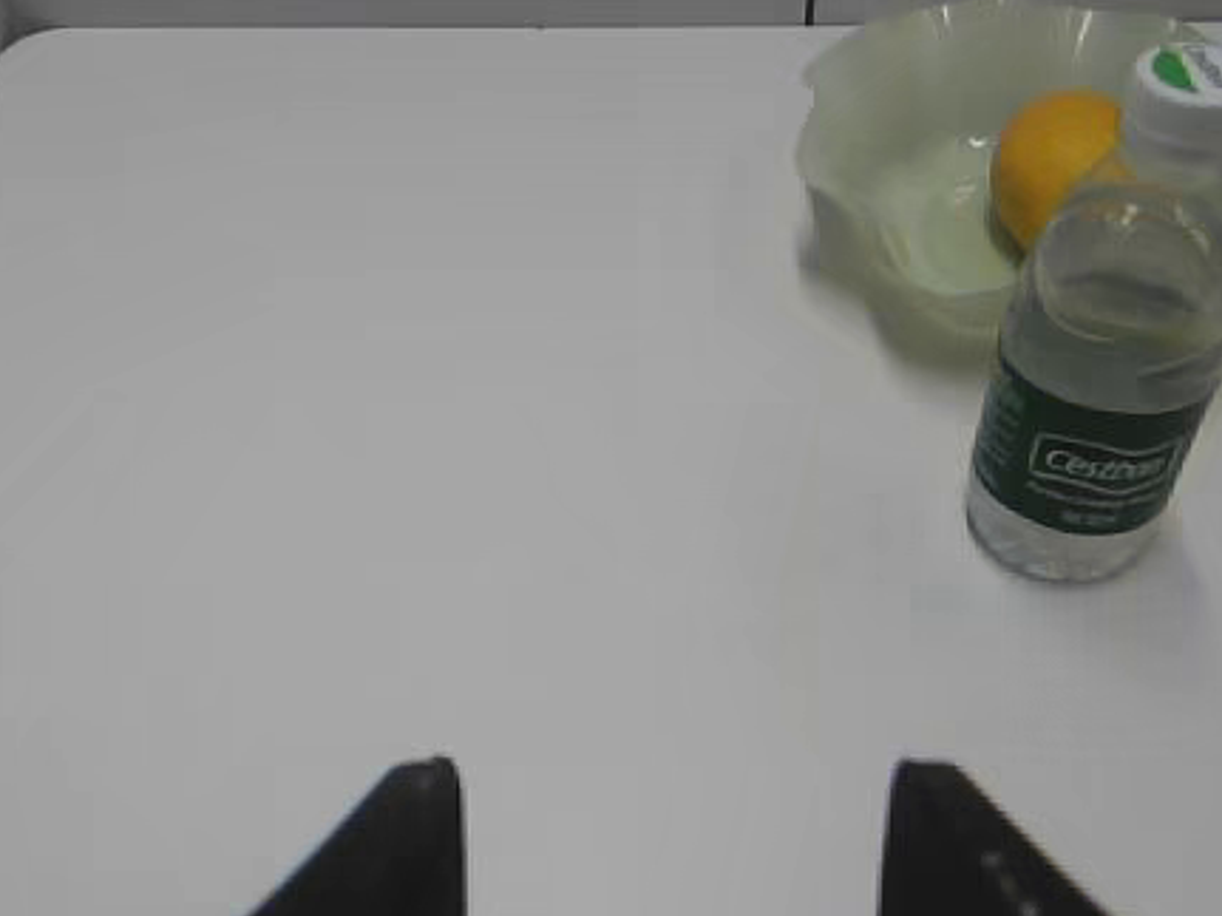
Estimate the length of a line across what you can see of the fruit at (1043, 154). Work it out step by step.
Physical size ≈ 6.0 cm
Endpoints: (996, 211), (1096, 92)
Size in the image = √((1096 − 996)² + (211 − 92)²) = 155 px
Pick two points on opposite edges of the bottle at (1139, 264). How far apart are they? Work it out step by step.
Physical size ≈ 17.1 cm
Endpoints: (1036, 577), (1212, 47)
Size in the image = √((1212 − 1036)² + (577 − 47)²) = 558 px
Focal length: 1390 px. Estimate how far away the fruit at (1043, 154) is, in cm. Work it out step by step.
Distance from the camera = focal length × physical size / size in the image = 1390 × 6.0 / 155 = 53.8 cm
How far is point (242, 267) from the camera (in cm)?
56.5
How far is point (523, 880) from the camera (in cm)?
37.9
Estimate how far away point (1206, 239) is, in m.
0.37
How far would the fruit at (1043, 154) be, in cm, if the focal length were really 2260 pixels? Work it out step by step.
Distance from the camera = focal length × physical size / size in the image = 2260 × 6.0 / 155 = 87.5 cm
